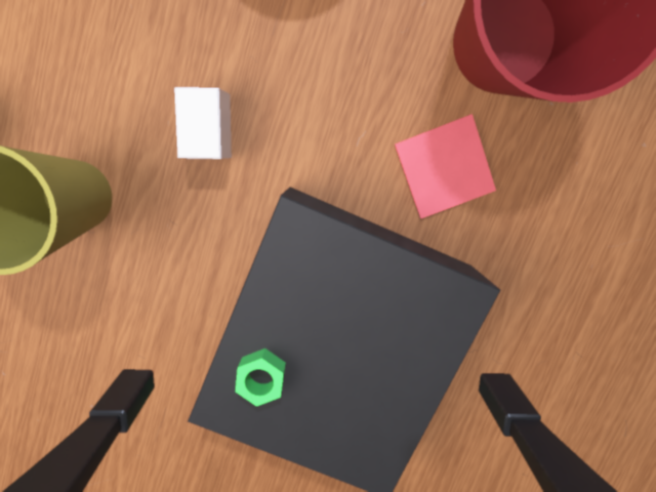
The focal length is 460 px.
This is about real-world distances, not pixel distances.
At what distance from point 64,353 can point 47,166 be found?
0.16m

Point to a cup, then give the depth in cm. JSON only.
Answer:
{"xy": [30, 209], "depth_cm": 29.3}

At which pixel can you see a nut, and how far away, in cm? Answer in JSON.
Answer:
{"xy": [254, 387], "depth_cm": 26.7}

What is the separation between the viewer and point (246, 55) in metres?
0.29

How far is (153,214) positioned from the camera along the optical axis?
0.31 m

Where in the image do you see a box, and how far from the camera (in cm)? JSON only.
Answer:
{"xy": [343, 342], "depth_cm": 26.8}

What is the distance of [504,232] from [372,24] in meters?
0.16

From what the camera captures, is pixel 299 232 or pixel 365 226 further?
pixel 365 226

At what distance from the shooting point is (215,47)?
0.29 metres

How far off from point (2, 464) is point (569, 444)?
43.3 centimetres

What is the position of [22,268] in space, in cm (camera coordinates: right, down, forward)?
(-15.8, 1.1, 23.7)

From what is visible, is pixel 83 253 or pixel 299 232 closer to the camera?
pixel 299 232

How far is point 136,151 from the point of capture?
0.30 m

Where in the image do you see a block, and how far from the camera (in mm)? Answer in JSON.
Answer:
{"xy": [203, 123], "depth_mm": 269}

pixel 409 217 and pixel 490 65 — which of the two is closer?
pixel 490 65

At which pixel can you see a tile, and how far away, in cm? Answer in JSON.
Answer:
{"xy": [445, 166], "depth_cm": 30.1}

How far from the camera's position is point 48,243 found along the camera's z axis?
0.23 meters

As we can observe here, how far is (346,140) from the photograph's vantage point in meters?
0.30

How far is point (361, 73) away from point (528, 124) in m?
0.11

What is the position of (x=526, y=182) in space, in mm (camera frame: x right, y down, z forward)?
(132, -42, 306)

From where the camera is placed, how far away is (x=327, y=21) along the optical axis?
0.939 ft

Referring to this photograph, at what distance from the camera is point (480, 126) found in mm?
298
